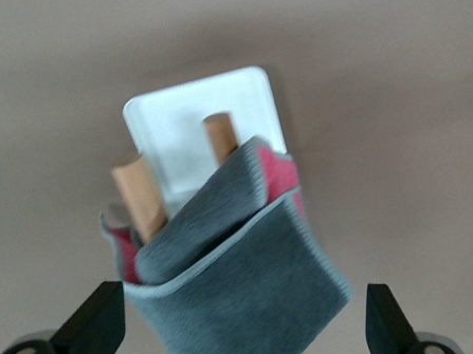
**Question:** How far forward until the jaws are level with the cloth located at (238, 302)?
**Answer:** Looks like 45 mm.

**Question:** What left-right shift would put the TCP in line with the cloth located at (238, 302)?
**Answer:** Roughly 8 mm left for the cloth located at (238, 302).

**Question:** vertical offset, wrist-cam image, gripper line to the cloth located at (238, 302)
**Answer:** Looks like 28 mm down.

